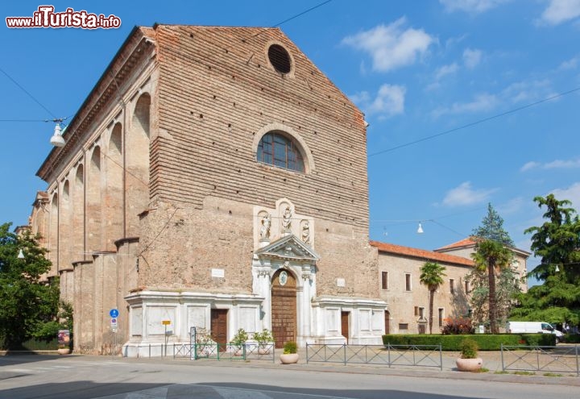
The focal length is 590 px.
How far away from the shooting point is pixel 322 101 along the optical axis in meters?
37.1

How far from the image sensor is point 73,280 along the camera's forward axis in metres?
36.8

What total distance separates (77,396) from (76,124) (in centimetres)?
2982

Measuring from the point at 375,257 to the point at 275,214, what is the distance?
9088mm

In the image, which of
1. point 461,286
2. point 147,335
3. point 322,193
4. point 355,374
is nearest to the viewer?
point 355,374

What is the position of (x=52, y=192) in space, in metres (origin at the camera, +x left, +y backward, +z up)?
(19.93, -49.69, 0.61)

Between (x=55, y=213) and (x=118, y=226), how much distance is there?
781 inches

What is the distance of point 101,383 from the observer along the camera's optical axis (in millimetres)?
14992

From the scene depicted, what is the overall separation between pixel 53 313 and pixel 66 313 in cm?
194

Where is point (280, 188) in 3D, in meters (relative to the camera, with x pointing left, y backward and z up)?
(0.51, -32.81, 0.63)

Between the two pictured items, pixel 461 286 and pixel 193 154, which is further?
pixel 461 286

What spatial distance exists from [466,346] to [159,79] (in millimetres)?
18351

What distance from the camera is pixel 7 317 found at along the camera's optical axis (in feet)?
119

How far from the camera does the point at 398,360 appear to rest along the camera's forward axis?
22266 millimetres

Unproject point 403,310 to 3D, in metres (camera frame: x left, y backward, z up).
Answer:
(-8.46, -43.88, -8.25)

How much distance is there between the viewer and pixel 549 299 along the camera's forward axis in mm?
40906

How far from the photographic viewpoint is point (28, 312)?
1489 inches

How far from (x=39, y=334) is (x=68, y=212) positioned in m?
11.3

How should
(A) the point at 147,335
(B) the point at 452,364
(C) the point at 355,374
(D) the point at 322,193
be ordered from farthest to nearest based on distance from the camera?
(D) the point at 322,193 > (A) the point at 147,335 > (B) the point at 452,364 > (C) the point at 355,374

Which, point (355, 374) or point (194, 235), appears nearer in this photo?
point (355, 374)

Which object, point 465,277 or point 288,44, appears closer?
point 288,44

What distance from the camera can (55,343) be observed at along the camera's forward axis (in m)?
38.3

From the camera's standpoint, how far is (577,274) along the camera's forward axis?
41.9m
